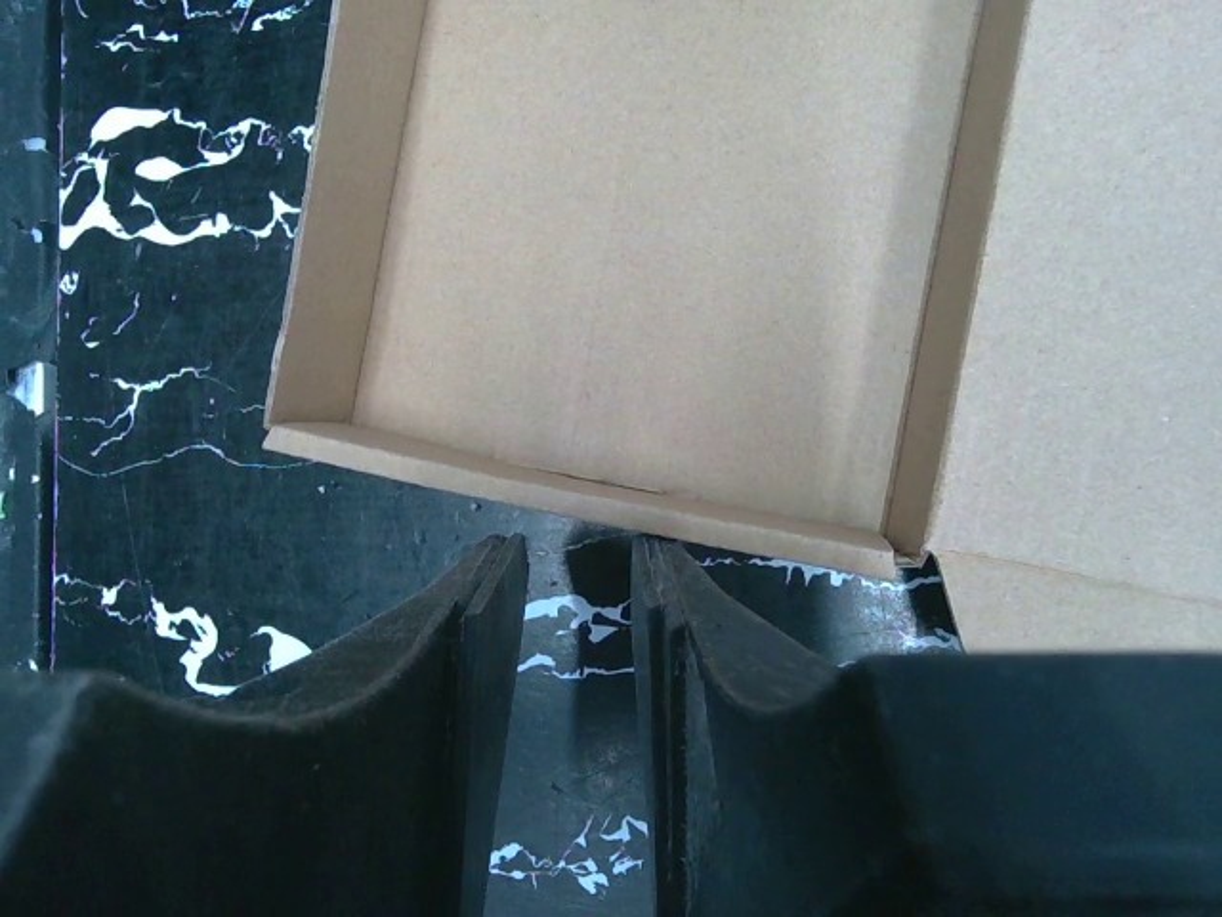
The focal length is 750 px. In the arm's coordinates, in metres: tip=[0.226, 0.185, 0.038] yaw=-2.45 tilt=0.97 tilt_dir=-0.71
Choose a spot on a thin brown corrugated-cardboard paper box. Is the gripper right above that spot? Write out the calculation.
Thin brown corrugated-cardboard paper box: pixel (732, 276)
Spot straight below the gripper: (601, 545)
Offset right in the image ≈ 0.031 m
Offset up in the image ≈ 0.059 m
Image right, in the arm's axes = (cos(yaw), sin(yaw)) = (cos(-2.45), sin(-2.45)) = (-0.770, -0.638)
Image up, in the arm's axes = (-sin(yaw), cos(yaw)) = (0.638, -0.770)
Move = offset right · image right + offset up · image up = 0.031 · (-0.770, -0.638) + 0.059 · (0.638, -0.770) = (0.014, -0.065) m
Goal = tip + move = (0.226, 0.185) + (0.014, -0.065) = (0.240, 0.120) m
Length of the move = √(0.014² + (-0.065)²) = 0.066 m
Lined up (within 0.02 m)? 0.066 ≥ 0.02, so no
